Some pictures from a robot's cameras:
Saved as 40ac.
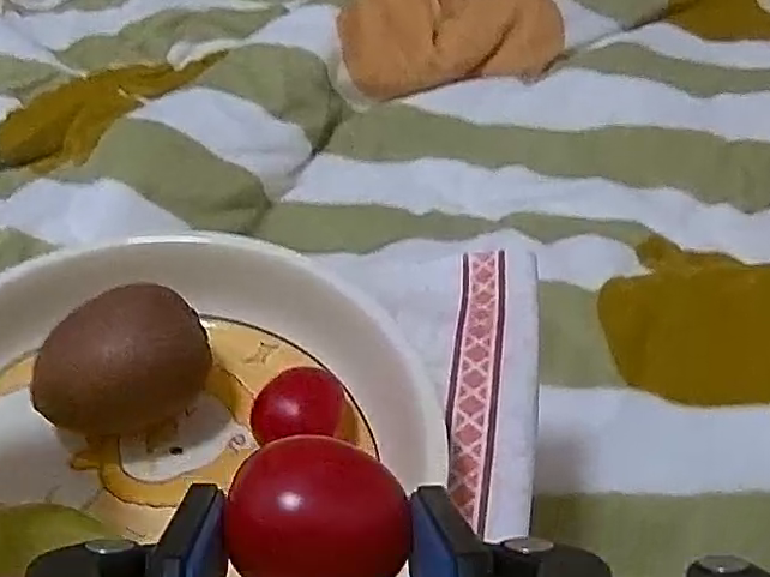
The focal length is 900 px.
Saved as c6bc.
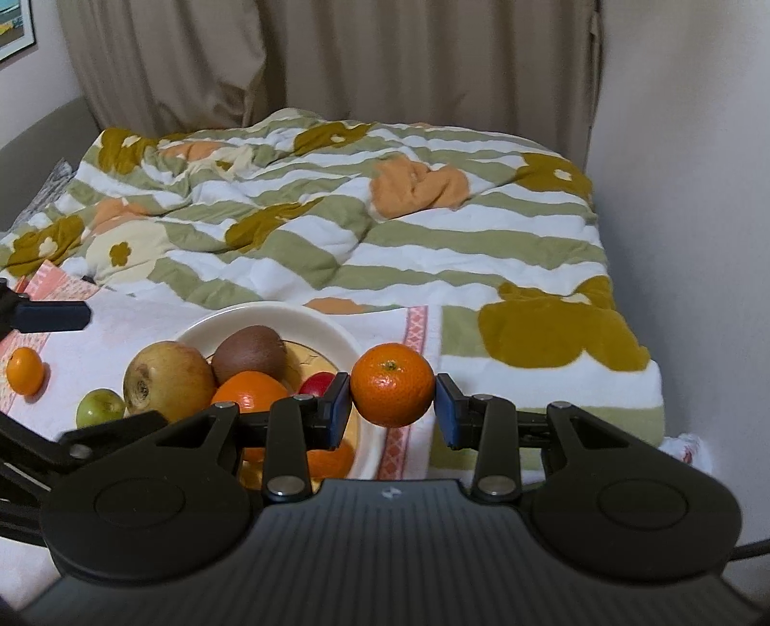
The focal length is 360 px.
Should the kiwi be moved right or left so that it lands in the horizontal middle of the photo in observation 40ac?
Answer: Right
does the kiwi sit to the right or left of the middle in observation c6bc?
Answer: Left
